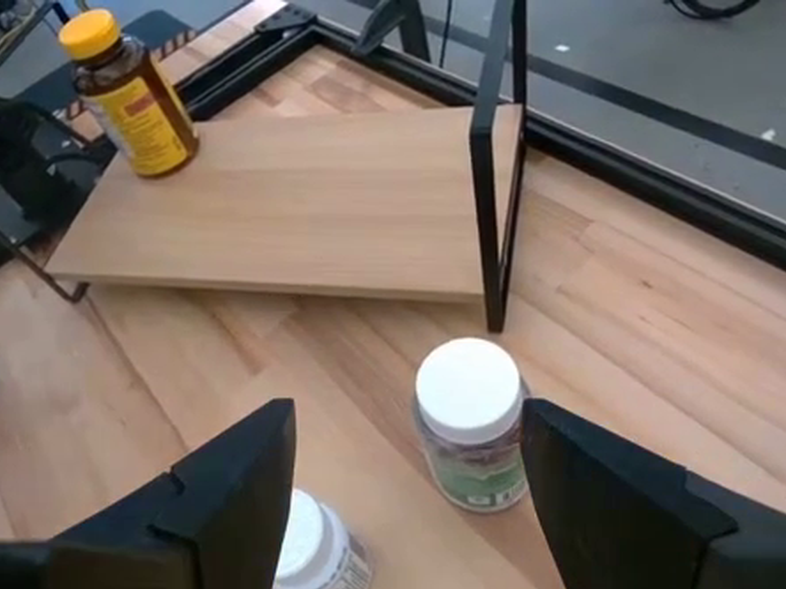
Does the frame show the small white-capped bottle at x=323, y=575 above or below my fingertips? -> Below.
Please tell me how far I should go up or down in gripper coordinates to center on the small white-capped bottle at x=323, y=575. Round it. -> Down 16 centimetres.
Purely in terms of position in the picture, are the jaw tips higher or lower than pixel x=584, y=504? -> Higher.
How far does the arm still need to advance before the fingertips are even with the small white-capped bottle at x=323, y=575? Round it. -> 12 centimetres.
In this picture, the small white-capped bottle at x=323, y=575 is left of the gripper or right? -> Left.
